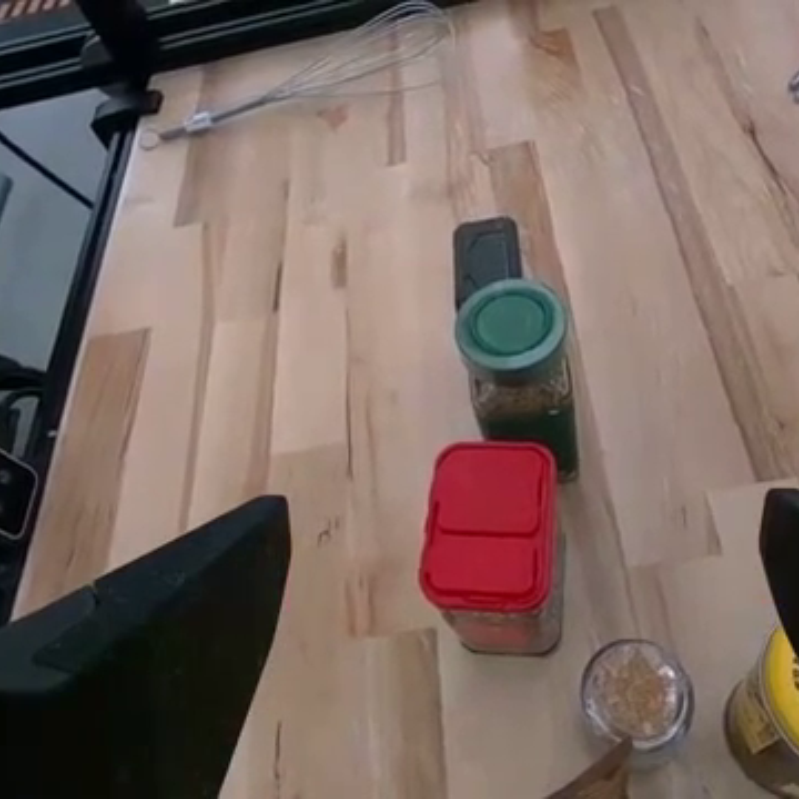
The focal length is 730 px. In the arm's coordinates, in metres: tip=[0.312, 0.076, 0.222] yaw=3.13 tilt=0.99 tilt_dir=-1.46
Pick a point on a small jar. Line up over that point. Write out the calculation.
Small jar: pixel (638, 691)
Spot straight below the gripper: (595, 768)
Gap right in the image ≈ 0.019 m
Gap up in the image ≈ 0.015 m
Image right, in the arm's axes = (cos(yaw), sin(yaw)) = (cos(3.13), sin(3.13)) = (-1.000, 0.012)
Image up, in the arm's axes = (-sin(yaw), cos(yaw)) = (-0.012, -1.000)
Move = gap right × image right + gap up × image up = 0.019 × (-1.000, 0.012) + 0.015 × (-0.012, -1.000) = (-0.019, -0.015) m
Goal = tip + move = (0.312, 0.076) + (-0.019, -0.015) = (0.293, 0.061) m
Distance to move = √((-0.019)² + (-0.015)²) = 0.024 m
Lined up before moving (within 0.02 m)? 0.024 ≥ 0.02, so no
